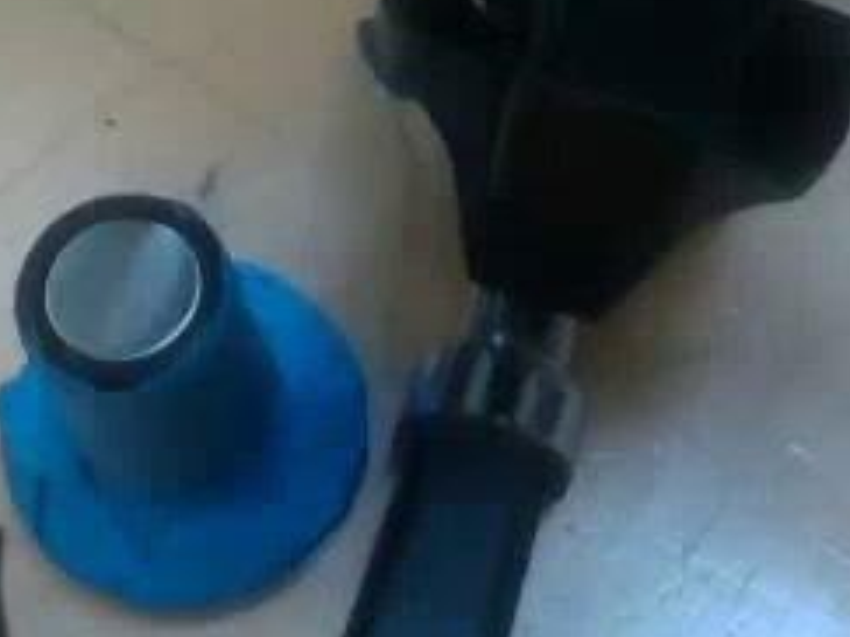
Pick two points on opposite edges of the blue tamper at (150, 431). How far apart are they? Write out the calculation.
Real span ≈ 5.0 cm
Opposite edges: (52, 562), (272, 272)
Span in the image = √((272 - 52)² + (562 - 272)²) = 364 px
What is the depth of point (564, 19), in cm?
23.6
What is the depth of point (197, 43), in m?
0.335
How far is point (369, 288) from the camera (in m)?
0.323
